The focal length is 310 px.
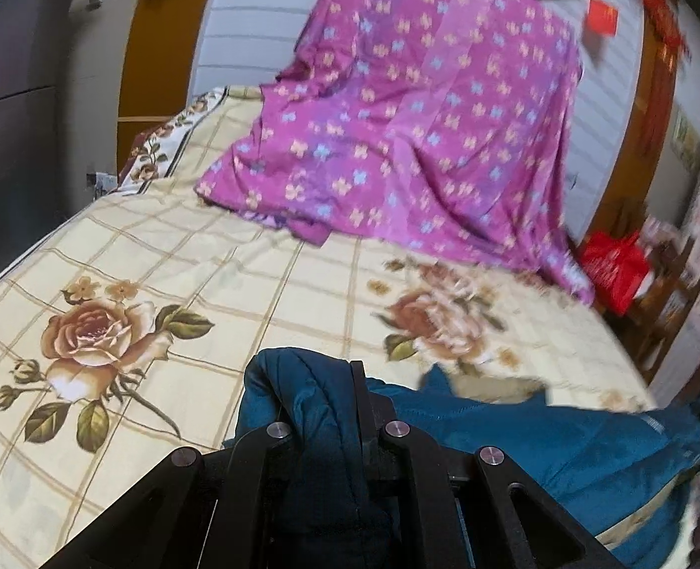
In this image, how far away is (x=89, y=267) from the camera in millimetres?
348

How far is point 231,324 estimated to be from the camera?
363mm

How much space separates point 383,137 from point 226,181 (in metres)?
0.42

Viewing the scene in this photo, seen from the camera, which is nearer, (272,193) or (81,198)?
(272,193)

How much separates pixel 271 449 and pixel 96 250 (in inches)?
20.08

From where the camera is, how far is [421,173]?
867mm

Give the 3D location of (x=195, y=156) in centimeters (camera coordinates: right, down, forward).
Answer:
(-41.0, -35.0, 69.8)

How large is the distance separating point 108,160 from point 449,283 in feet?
4.74

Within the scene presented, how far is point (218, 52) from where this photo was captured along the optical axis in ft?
2.55

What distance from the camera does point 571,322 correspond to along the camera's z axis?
649mm

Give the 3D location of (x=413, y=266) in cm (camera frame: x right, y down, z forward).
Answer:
(13.3, -3.8, 62.9)

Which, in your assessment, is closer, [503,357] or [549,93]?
[503,357]

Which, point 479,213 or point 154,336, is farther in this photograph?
point 479,213

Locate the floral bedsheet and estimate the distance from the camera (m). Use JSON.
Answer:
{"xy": [138, 270], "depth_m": 0.386}

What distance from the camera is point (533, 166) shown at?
0.84m

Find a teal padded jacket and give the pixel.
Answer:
(561, 450)

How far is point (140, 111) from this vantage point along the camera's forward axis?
83.7 cm

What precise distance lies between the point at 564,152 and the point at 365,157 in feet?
2.30

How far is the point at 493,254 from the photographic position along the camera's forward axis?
0.91m
